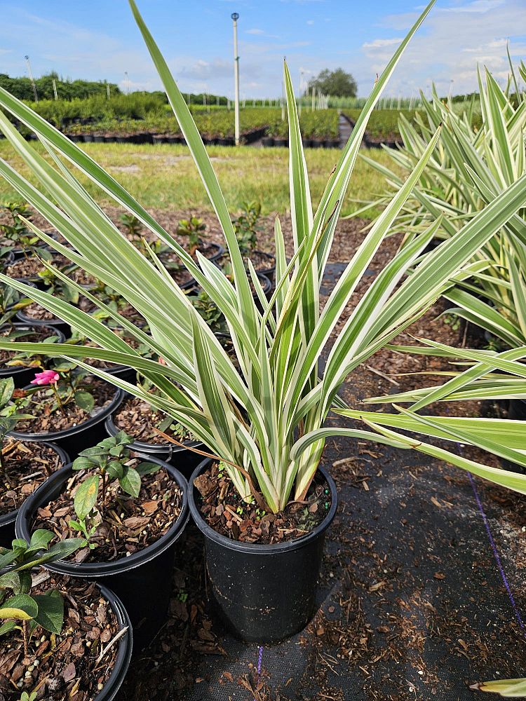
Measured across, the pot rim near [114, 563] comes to 280 millimeters.
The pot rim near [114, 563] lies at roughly 899 millimeters from the camera.
